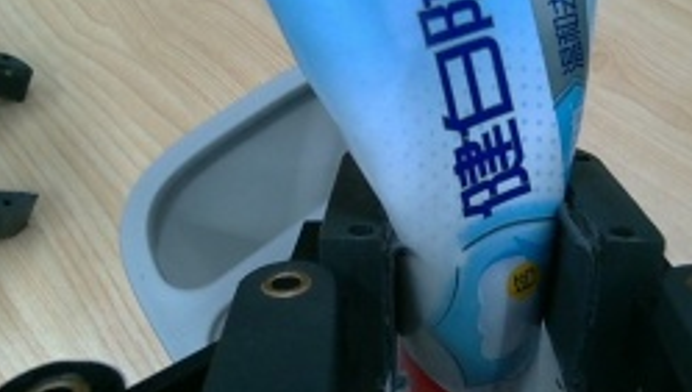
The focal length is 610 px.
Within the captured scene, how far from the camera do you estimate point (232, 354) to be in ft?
0.207

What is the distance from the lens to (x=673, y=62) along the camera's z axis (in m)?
0.258

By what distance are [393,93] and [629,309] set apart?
0.135ft

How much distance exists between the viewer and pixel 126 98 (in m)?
0.295

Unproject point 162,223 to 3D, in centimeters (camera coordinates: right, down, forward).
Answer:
(-3.8, 0.6, 13.2)

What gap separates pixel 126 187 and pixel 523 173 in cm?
22.6

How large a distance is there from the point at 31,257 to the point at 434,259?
227 mm

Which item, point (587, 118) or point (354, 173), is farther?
point (587, 118)

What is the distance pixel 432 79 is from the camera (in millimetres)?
74

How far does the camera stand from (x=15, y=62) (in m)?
0.285

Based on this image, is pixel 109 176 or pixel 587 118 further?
pixel 109 176

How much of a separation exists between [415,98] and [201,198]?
0.254 ft

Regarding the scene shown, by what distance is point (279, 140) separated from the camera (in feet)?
0.473

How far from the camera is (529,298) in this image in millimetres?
86

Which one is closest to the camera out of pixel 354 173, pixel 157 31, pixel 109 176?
pixel 354 173

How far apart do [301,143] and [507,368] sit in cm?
7.7

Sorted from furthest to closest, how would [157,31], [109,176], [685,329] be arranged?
1. [157,31]
2. [109,176]
3. [685,329]

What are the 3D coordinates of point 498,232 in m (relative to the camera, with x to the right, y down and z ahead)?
(0.021, 0.005, 0.081)

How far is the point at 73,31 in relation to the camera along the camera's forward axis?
32.1 centimetres

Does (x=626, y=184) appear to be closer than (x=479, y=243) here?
No

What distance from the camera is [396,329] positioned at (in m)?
0.090

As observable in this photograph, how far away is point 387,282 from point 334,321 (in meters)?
0.014

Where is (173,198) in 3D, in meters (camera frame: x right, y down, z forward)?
(-0.036, 0.000, 0.135)
